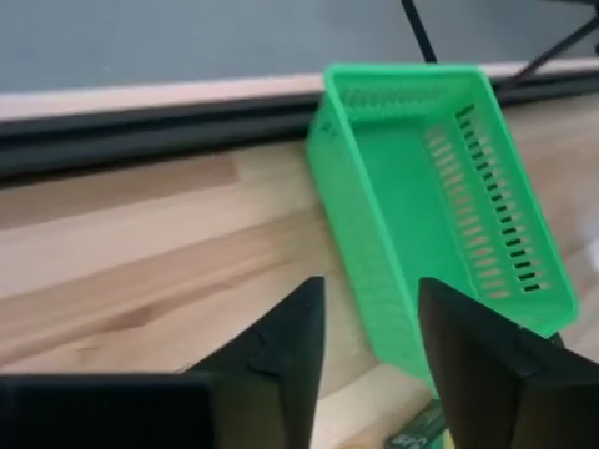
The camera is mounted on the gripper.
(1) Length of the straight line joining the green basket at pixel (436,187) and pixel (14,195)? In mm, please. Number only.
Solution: 222
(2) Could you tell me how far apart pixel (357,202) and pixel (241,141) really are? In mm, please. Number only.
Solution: 76
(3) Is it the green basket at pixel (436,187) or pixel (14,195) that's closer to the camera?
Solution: pixel (14,195)
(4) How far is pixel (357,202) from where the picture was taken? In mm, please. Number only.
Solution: 180
